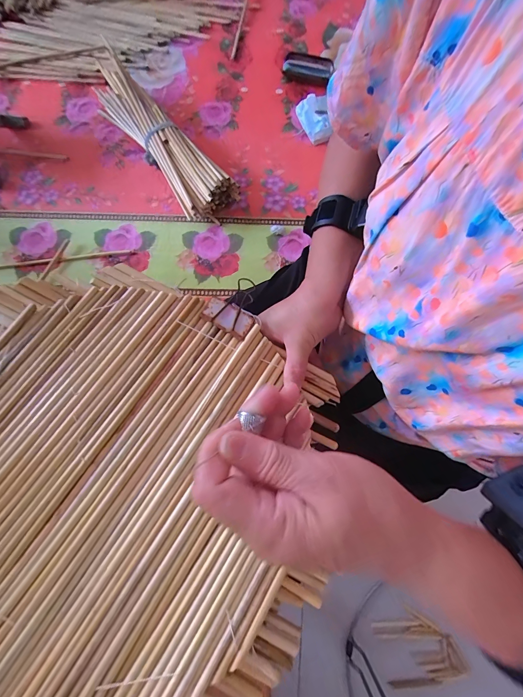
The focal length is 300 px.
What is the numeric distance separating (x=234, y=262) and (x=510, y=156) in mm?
674

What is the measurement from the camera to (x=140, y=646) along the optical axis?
9.04 inches

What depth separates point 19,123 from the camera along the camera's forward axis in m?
0.84

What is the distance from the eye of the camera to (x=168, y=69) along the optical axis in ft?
3.00

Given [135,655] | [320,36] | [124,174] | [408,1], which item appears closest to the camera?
[408,1]

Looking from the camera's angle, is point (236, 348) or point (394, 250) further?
point (236, 348)

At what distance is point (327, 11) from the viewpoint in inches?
39.06

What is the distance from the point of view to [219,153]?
33.15 inches

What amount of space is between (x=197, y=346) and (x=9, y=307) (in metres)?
0.18

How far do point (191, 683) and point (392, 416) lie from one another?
27.7cm

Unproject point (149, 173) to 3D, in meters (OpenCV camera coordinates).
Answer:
(-0.308, -0.484, 0.829)

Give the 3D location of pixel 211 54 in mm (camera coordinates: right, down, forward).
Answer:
(-154, -916, 925)

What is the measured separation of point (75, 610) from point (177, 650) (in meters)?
0.08

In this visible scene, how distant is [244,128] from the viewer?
0.89 metres

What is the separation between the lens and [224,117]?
2.923 feet

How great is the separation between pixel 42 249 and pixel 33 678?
0.85 meters

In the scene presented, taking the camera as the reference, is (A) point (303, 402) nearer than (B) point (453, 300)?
No

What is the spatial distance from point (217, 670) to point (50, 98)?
1.26 m

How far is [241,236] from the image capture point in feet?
2.64

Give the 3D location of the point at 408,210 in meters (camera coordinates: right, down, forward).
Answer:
(0.104, -0.097, 0.208)

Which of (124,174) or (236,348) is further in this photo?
(124,174)

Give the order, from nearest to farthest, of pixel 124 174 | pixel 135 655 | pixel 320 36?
pixel 135 655
pixel 124 174
pixel 320 36

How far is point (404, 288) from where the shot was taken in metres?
0.24
